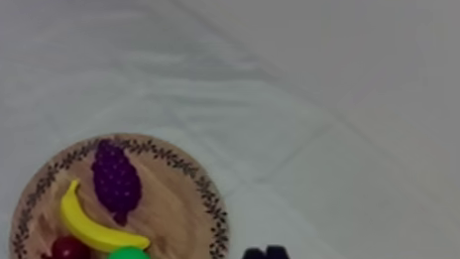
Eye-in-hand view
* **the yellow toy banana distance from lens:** 0.433 m
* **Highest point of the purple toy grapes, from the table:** 0.049 m
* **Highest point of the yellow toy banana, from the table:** 0.036 m
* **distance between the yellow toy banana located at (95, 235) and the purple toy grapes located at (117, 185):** 0.071 m
